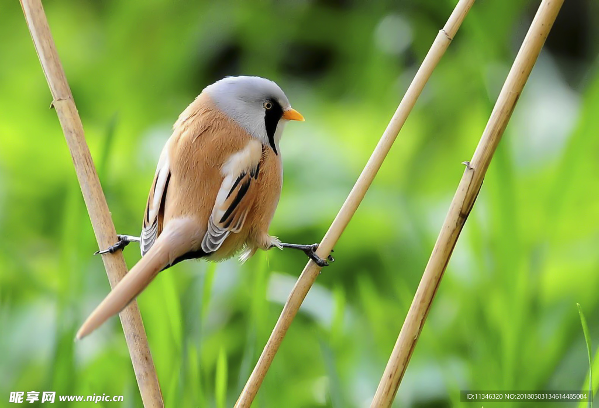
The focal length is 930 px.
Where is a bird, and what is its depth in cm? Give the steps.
Position in the image: (210, 187)
Endpoints: (79, 338), (277, 85)
Span in the image = √((277 − 79)² + (338 − 85)²) = 321 px
Physical span ≈ 12.5 cm
Depth = focal length × physical span ÷ span in the image = 930 × 12.5 ÷ 321 = 36.2 cm
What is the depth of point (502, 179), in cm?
45.7
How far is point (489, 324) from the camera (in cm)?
48.0
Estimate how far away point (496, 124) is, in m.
0.335
